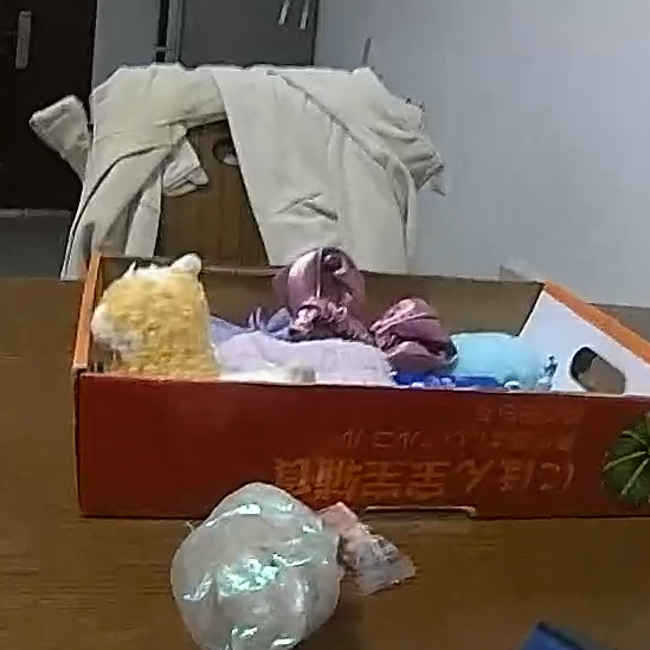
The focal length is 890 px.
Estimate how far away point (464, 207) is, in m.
1.938
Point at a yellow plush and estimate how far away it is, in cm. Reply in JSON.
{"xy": [153, 313], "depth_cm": 40.0}
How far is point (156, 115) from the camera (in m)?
1.226
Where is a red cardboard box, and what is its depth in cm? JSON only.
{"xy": [160, 446], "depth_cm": 38.3}
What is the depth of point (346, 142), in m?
1.258
